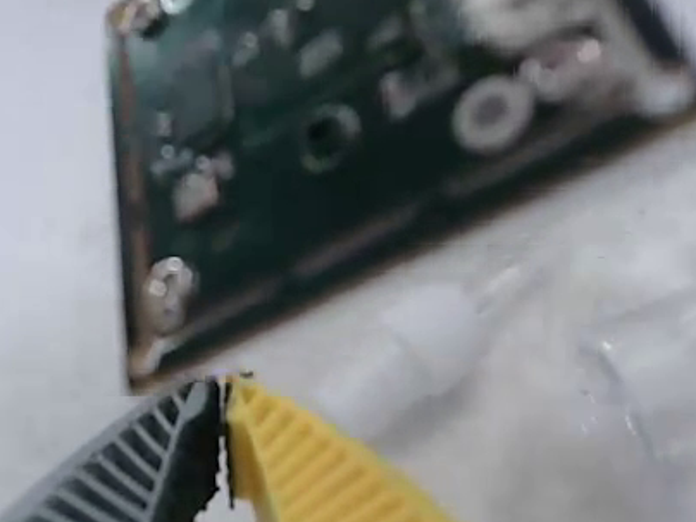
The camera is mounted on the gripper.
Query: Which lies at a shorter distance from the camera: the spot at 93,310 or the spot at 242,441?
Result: spot at 242,441
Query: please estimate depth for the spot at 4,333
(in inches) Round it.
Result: 10
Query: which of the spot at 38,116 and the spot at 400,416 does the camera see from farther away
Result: spot at 38,116
